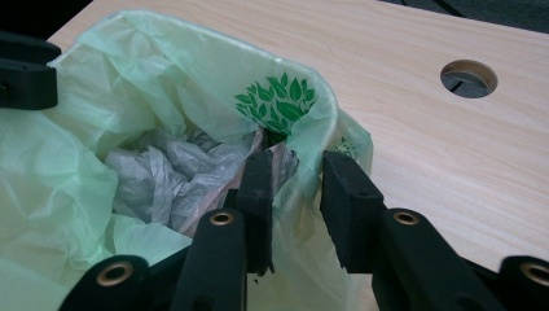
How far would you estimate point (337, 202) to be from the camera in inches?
3.24

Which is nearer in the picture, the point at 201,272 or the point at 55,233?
the point at 201,272

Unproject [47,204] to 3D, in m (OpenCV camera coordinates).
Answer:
(-0.122, 0.026, 0.151)

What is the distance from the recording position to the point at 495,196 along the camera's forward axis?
22.3 cm

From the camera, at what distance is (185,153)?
18.7 centimetres

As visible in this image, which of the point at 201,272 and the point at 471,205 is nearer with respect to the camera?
the point at 201,272

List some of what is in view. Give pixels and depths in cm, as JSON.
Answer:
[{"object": "waste", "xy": [161, 175], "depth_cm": 17.9}]

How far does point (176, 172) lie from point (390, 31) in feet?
0.937

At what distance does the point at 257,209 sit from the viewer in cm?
7.4

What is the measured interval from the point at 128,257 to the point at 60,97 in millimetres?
140

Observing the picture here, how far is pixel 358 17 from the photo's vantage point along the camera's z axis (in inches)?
13.43

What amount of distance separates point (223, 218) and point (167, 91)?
0.131 meters

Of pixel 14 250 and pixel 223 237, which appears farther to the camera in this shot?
pixel 14 250

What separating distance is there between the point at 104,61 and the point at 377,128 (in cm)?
22.6

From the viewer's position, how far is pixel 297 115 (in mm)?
143

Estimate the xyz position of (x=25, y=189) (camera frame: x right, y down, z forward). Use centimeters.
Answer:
(-13.1, 1.8, 14.7)

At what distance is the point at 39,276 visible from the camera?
0.502 ft

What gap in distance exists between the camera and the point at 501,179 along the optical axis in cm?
22.8
